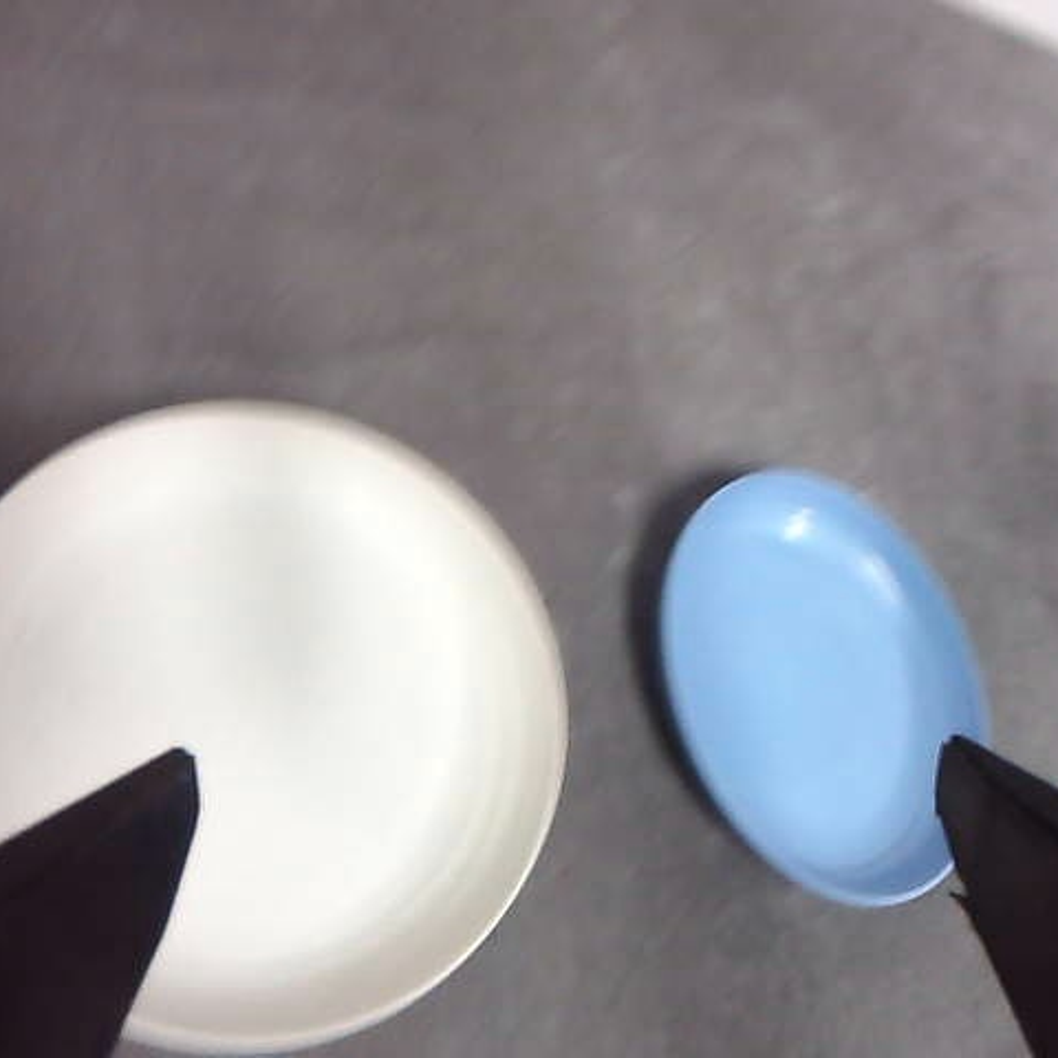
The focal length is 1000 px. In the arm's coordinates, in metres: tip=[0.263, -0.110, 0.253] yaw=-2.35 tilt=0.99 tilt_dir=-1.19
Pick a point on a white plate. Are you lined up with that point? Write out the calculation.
White plate: at (236, 715)
Where the gripper would land if lowered vertically: (181, 963)
Error right in the image ≈ 0.005 m
Error up in the image ≈ 0.076 m
Image right, in the arm's axes = (cos(yaw), sin(yaw)) = (cos(-2.35), sin(-2.35)) = (-0.703, -0.711)
Image up, in the arm's axes = (-sin(yaw), cos(yaw)) = (0.711, -0.703)
Move = error right * image right + error up * image up = 0.005 * (-0.703, -0.711) + 0.076 * (0.711, -0.703) = (0.051, -0.057) m
Goal = tip + move = (0.263, -0.110) + (0.051, -0.057) = (0.314, -0.167) m
Distance to move = sqrt(0.051^2 + (-0.057)^2) = 0.076 m
Lined up (within 0.02 m)? 0.076 >= 0.02, so no
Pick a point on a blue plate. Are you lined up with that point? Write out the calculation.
Blue plate: at (821, 682)
Where the gripper would land if lowered vertically: (181, 963)
Error right in the image ≈ 0.269 m
Error up in the image ≈ 0.136 m
Image right, in the arm's axes = (cos(yaw), sin(yaw)) = (cos(-2.35), sin(-2.35)) = (-0.703, -0.711)
Image up, in the arm's axes = (-sin(yaw), cos(yaw)) = (0.711, -0.703)
Move = error right * image right + error up * image up = 0.269 * (-0.703, -0.711) + 0.136 * (0.711, -0.703) = (-0.092, -0.287) m
Goal = tip + move = (0.263, -0.110) + (-0.092, -0.287) = (0.171, -0.397) m
Distance to move = sqrt((-0.092)^2 + (-0.287)^2) = 0.301 m
Lined up (within 0.02 m)? 0.301 >= 0.02, so no
